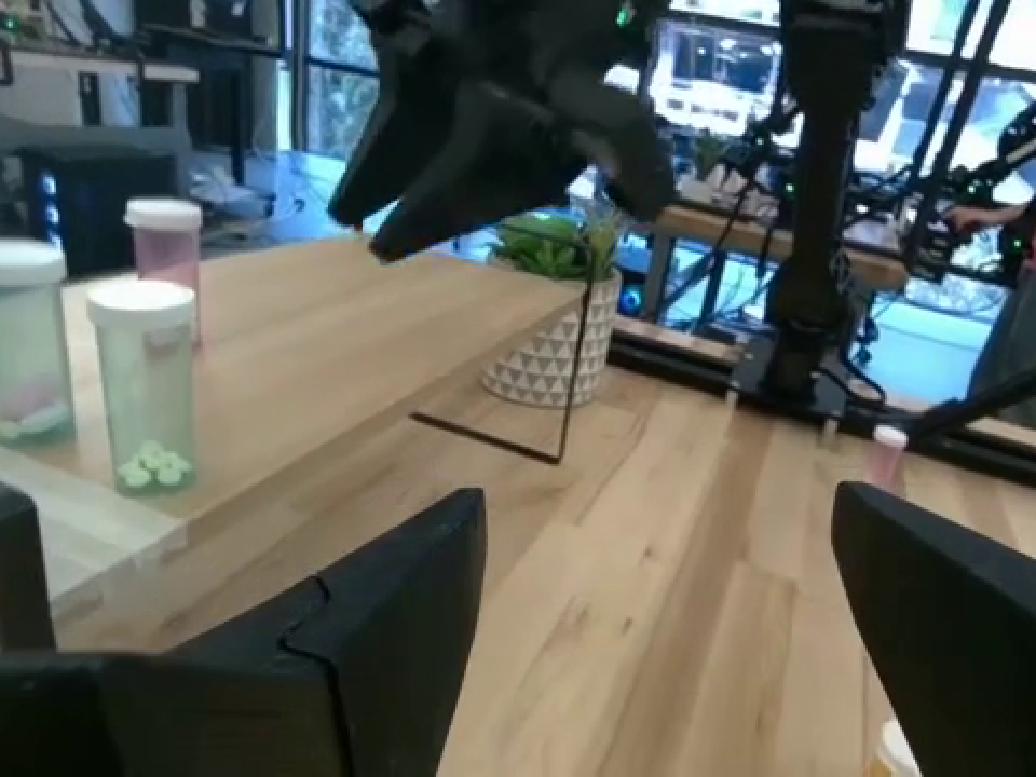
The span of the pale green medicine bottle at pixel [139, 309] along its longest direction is 6.5 centimetres.
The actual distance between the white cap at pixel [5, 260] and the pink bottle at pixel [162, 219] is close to 8.8 centimetres.
